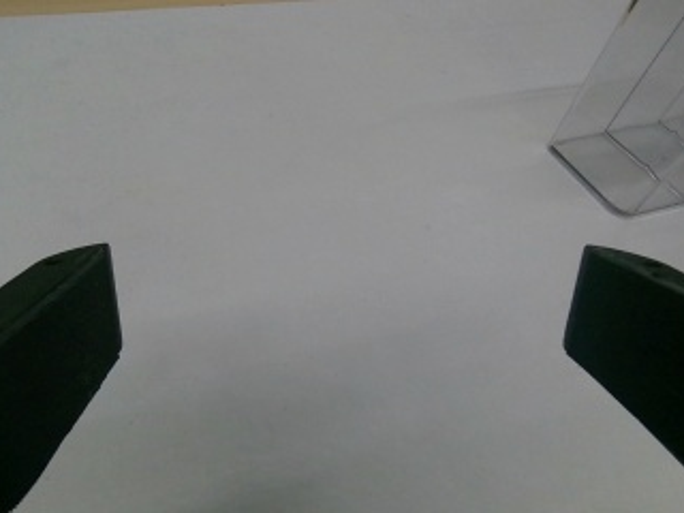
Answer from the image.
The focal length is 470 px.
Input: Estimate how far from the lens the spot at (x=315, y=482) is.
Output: 14.3 centimeters
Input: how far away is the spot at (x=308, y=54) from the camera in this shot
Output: 30.1 centimeters
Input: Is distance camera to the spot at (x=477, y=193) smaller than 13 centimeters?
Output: no
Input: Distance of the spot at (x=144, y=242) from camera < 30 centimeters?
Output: yes
